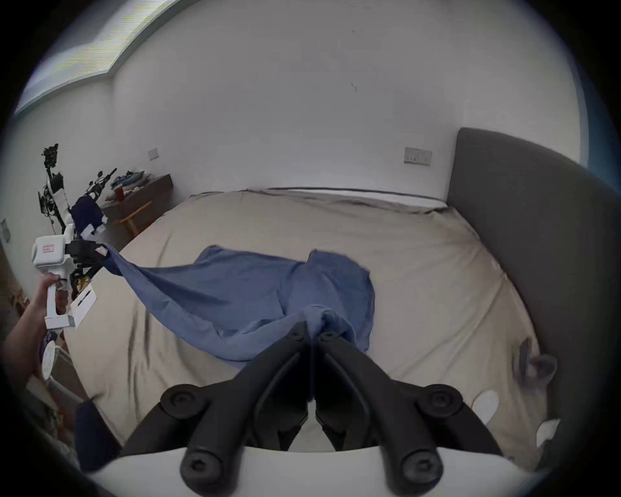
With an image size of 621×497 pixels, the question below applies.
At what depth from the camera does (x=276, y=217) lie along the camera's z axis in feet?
2.86

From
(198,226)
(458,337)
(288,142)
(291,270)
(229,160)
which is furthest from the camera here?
(229,160)

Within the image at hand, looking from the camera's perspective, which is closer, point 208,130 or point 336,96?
point 336,96

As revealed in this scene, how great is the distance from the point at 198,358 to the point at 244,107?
4.334ft

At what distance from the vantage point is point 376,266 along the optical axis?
55.3 centimetres

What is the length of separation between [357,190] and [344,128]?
400mm

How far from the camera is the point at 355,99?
794mm

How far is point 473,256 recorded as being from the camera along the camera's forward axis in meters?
0.54

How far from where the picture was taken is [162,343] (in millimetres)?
351

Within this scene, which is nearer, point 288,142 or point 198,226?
point 198,226

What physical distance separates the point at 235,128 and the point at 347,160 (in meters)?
0.79

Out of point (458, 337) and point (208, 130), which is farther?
point (208, 130)

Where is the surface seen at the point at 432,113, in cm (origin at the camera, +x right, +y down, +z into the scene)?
(70.7, -78.4, 71.8)

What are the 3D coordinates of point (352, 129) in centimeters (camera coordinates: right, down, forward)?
(24.7, -69.5, 91.3)

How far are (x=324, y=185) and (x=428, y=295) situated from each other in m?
0.95

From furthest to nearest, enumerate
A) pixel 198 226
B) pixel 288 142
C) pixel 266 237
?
pixel 288 142 → pixel 198 226 → pixel 266 237

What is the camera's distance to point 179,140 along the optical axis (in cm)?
110.1

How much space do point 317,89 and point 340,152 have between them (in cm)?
42.1

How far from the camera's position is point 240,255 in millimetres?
634

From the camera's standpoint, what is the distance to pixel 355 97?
78.7 cm

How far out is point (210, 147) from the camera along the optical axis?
112.2cm

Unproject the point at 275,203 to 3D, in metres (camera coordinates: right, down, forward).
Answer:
(-0.196, -0.257, 1.010)

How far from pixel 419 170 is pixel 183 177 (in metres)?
1.86
